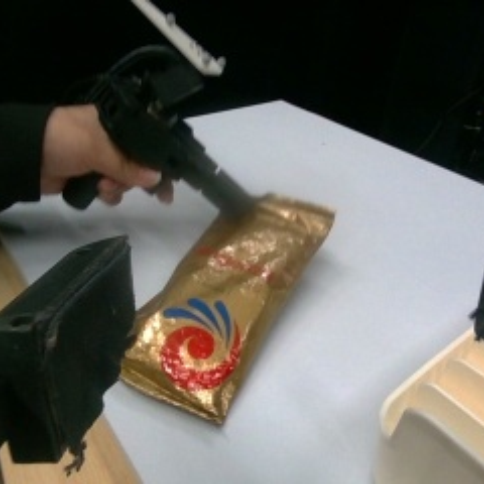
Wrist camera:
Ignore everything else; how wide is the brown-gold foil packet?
77 mm.
